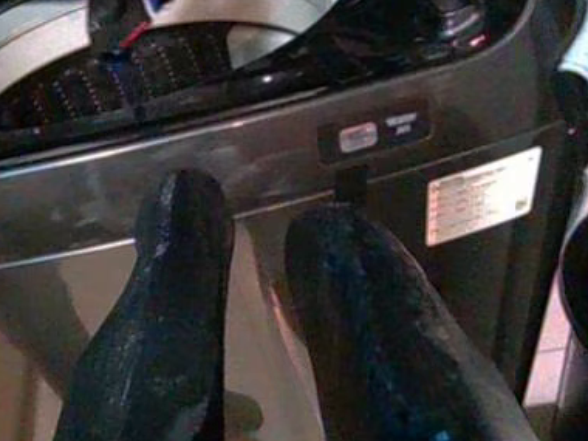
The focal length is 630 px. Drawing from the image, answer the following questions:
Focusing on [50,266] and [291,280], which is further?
[50,266]

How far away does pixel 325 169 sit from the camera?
1.071 feet

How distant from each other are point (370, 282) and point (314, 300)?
0.011m

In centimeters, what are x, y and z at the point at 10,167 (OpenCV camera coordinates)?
(-14.1, -2.6, 29.3)

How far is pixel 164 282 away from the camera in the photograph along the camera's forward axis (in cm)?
7.2

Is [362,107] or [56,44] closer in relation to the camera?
[362,107]

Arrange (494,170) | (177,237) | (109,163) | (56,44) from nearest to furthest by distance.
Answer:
1. (177,237)
2. (109,163)
3. (494,170)
4. (56,44)

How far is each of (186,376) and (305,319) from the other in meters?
0.029

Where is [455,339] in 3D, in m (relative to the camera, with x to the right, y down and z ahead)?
(0.017, 0.013, 0.070)

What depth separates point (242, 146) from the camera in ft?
1.005

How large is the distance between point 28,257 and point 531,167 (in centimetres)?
28.9

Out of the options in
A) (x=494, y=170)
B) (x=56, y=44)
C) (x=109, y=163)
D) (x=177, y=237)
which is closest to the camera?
(x=177, y=237)

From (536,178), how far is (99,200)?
0.251 metres

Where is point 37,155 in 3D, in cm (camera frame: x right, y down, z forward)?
(-12.7, -3.2, 29.4)

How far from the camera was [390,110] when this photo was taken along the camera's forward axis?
1.038ft

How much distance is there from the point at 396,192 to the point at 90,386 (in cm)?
30.1

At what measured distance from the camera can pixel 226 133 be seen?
0.988ft

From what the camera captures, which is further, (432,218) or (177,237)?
(432,218)

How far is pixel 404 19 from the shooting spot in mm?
327

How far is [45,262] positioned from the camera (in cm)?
33.2

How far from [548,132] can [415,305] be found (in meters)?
0.323

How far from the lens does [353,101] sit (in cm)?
30.7

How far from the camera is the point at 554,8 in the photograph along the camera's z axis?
1.077ft
